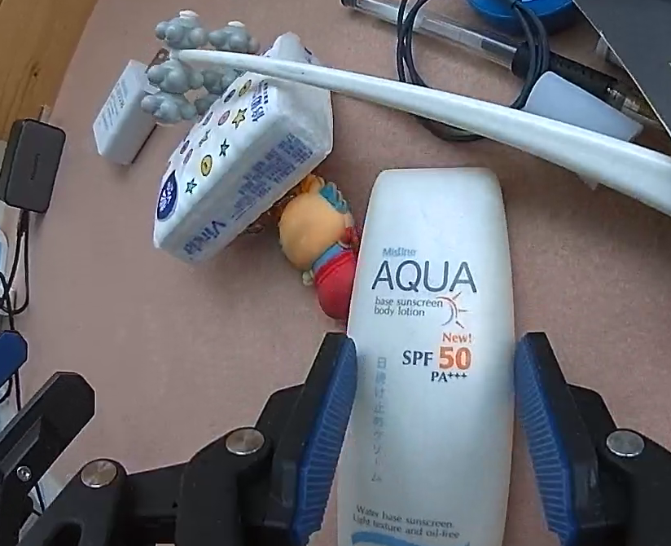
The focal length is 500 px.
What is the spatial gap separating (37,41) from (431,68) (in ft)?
1.241

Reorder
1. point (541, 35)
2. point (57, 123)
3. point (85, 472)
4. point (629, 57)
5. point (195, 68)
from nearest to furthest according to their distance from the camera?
1. point (85, 472)
2. point (629, 57)
3. point (541, 35)
4. point (195, 68)
5. point (57, 123)

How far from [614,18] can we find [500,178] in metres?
0.056

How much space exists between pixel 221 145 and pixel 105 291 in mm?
161

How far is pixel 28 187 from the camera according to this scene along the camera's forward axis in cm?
33.1

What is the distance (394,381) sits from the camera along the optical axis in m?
0.119

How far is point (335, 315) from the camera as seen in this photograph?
0.515ft

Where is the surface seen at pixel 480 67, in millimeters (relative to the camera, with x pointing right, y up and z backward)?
(45, 65, -144)

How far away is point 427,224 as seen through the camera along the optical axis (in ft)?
0.414

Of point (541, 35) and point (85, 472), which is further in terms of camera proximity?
point (541, 35)

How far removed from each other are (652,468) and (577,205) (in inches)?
3.13

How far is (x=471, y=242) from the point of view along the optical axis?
4.79 inches

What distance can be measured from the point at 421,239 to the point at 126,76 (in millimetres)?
207

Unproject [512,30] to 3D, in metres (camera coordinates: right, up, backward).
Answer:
(0.051, 0.073, -0.131)

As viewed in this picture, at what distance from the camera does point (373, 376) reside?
0.122 m

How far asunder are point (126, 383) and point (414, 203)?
0.193m

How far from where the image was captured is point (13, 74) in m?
0.346

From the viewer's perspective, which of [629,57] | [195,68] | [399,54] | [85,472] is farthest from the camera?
[195,68]

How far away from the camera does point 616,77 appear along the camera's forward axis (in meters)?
0.117

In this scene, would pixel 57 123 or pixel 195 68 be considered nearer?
pixel 195 68

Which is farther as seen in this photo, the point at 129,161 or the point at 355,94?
the point at 129,161

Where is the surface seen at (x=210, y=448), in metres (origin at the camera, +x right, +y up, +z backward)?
(-0.022, -0.030, -0.082)

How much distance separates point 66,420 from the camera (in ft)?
0.471
